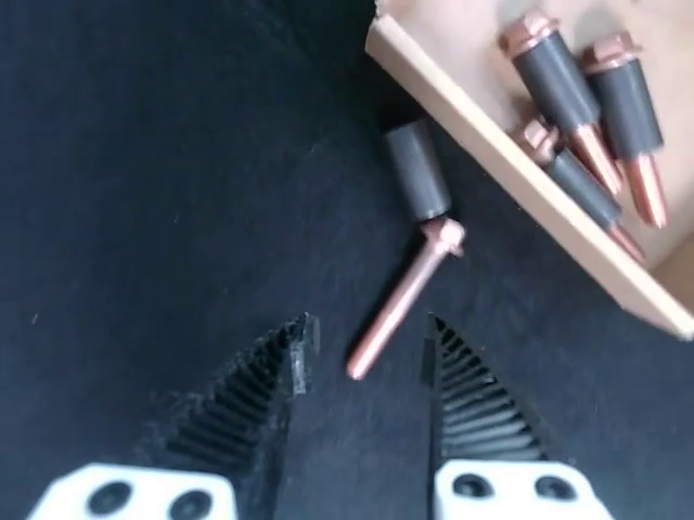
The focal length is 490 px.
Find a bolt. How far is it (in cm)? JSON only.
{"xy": [403, 301], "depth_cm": 20.4}
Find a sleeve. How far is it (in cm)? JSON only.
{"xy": [416, 168], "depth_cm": 19.0}
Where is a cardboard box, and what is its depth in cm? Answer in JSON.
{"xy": [489, 141], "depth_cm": 15.6}
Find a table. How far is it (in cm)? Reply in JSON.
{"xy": [129, 164], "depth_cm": 19.7}
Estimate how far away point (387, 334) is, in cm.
20.8
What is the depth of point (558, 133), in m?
0.189
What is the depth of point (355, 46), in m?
0.197
